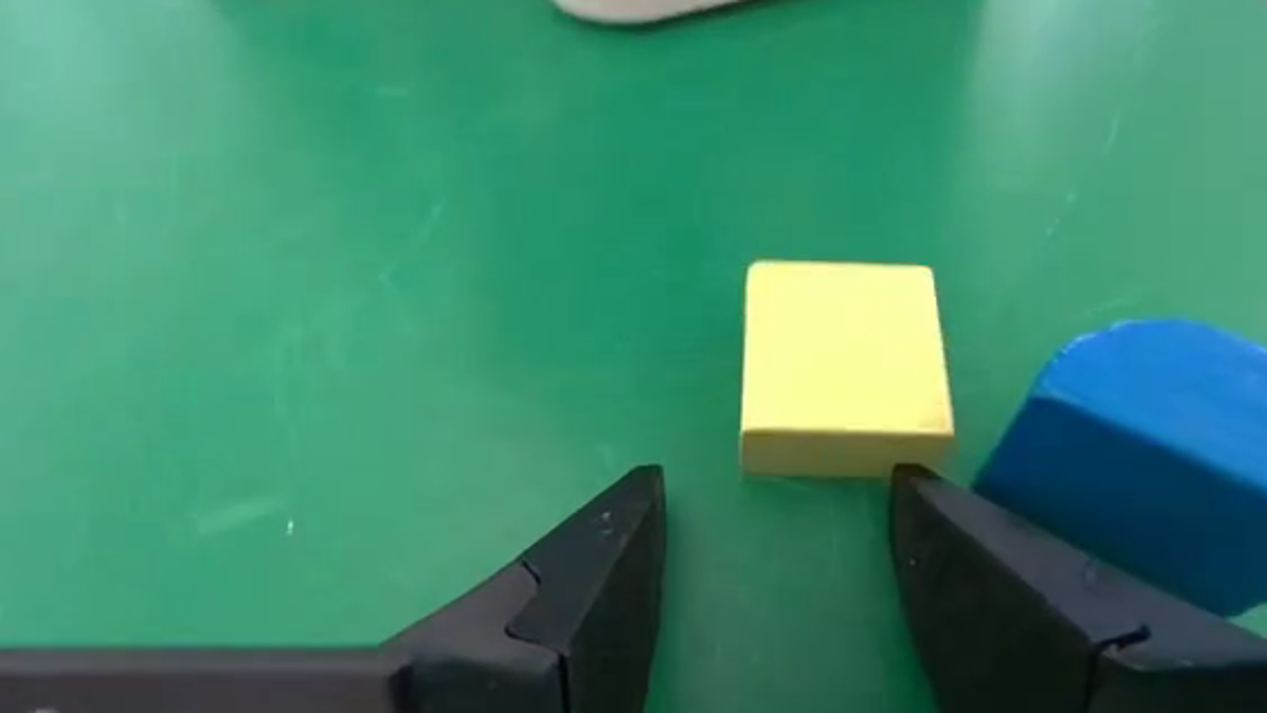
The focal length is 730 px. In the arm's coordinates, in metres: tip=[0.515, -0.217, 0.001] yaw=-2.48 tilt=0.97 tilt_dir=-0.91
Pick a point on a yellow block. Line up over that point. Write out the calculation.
Yellow block: pixel (845, 360)
Where the gripper would land: (775, 511)
Offset right in the picture: about 0.009 m
Offset up in the picture: about 0.013 m
Picture right, in the arm's axes = (cos(yaw), sin(yaw)) = (cos(-2.48), sin(-2.48)) = (-0.789, -0.614)
Picture up, in the arm's axes = (-sin(yaw), cos(yaw)) = (0.614, -0.789)
Move = offset right * picture right + offset up * picture up = 0.009 * (-0.789, -0.614) + 0.013 * (0.614, -0.789) = (0.001, -0.016) m
Target = tip + move = (0.515, -0.217) + (0.001, -0.016) = (0.516, -0.233) m
Length of the move = sqrt(0.001^2 + (-0.016)^2) = 0.016 m
Lined up already (within 0.02 m)? 0.016 < 0.02, so yes
